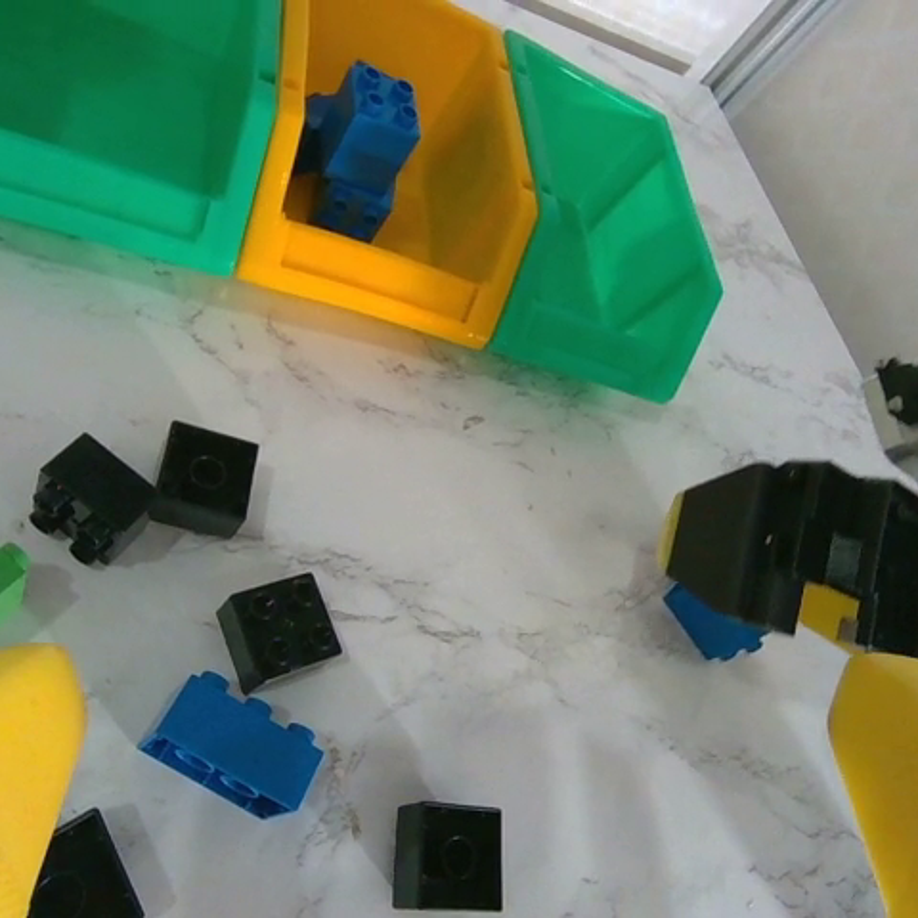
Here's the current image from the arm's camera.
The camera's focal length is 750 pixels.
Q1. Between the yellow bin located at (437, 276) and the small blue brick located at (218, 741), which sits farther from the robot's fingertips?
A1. The yellow bin.

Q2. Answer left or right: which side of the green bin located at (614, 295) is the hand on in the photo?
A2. Left.

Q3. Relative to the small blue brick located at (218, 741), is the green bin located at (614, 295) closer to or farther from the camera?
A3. Farther.

